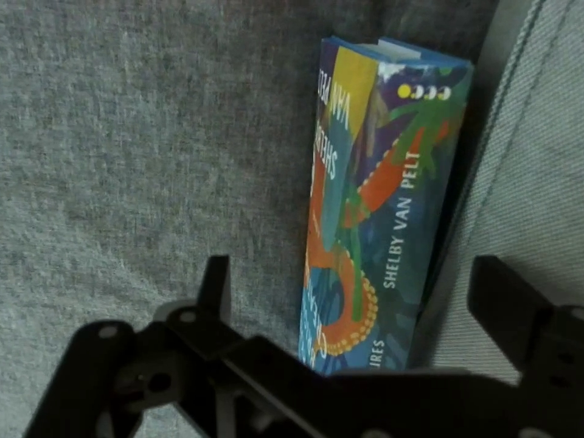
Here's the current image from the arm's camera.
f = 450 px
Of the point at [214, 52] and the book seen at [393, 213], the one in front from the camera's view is the book seen at [393, 213].
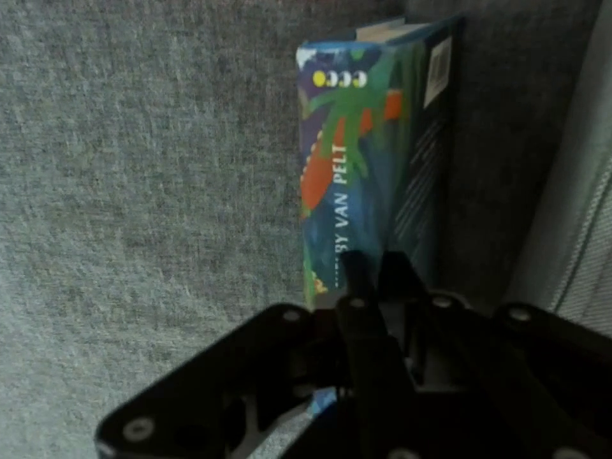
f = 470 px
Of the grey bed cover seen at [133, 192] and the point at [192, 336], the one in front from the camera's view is the grey bed cover seen at [133, 192].
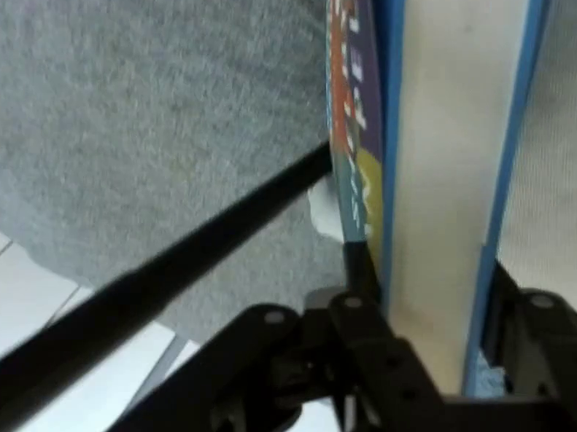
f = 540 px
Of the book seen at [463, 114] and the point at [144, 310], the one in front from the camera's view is the book seen at [463, 114].
